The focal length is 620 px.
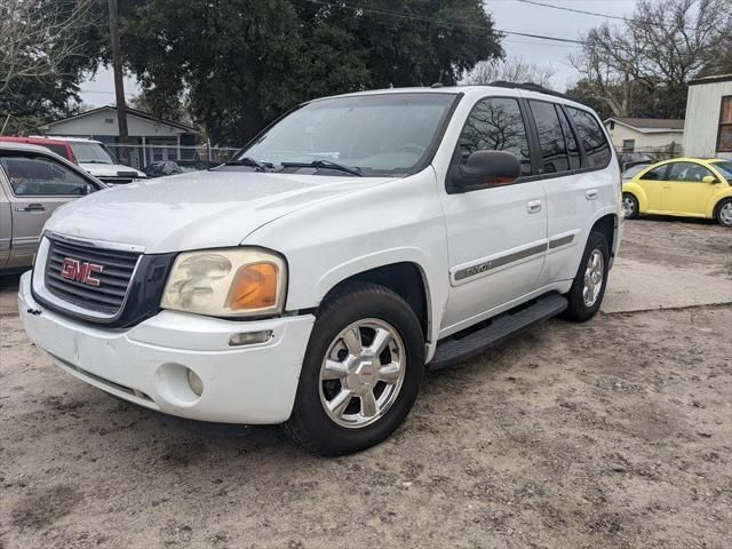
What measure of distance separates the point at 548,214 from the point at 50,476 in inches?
133

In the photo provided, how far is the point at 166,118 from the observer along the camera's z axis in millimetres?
35500

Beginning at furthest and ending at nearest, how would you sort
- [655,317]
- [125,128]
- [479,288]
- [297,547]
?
1. [125,128]
2. [655,317]
3. [479,288]
4. [297,547]

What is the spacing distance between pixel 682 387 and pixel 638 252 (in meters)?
6.44

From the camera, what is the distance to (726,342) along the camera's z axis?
5102 mm

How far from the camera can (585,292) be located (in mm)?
5367

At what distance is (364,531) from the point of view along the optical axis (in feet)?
8.20

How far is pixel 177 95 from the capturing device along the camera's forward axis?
99.1ft

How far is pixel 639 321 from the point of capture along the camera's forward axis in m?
5.64

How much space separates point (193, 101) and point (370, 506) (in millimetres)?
31042

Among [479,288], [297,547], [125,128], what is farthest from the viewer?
[125,128]

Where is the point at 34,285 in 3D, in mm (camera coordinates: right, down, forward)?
(-1683, 55, 3146)

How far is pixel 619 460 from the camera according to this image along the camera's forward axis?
122 inches

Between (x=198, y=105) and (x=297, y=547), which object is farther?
(x=198, y=105)

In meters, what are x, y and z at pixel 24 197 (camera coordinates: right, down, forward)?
(-3.46, -0.78, 6.27)

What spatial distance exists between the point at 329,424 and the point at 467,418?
102 cm

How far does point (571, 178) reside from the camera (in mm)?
4719

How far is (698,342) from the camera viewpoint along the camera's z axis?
5.08 metres

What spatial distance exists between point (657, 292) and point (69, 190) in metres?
6.57

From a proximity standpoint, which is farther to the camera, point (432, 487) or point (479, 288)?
point (479, 288)

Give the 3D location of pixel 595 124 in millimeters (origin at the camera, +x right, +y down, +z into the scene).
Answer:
(2062, -1352, 5566)

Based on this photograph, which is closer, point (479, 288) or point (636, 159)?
point (479, 288)

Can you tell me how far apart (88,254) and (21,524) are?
3.79 ft
